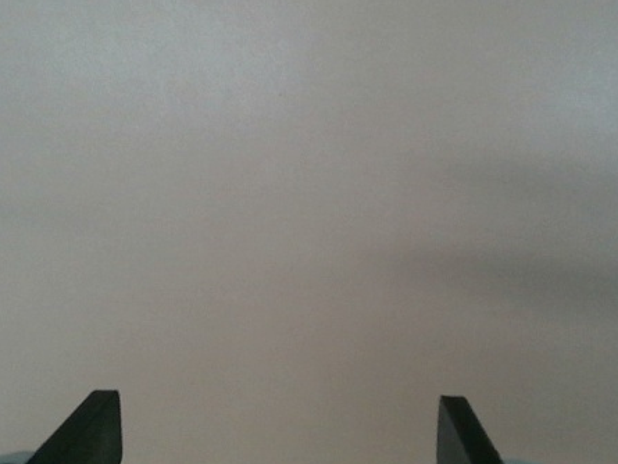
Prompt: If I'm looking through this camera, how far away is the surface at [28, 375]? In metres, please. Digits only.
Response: 0.661

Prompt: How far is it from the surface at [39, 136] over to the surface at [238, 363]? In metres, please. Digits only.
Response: 0.340

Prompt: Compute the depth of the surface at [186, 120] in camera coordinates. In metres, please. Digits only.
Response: 0.578

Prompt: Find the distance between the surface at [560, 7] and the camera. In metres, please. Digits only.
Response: 0.527

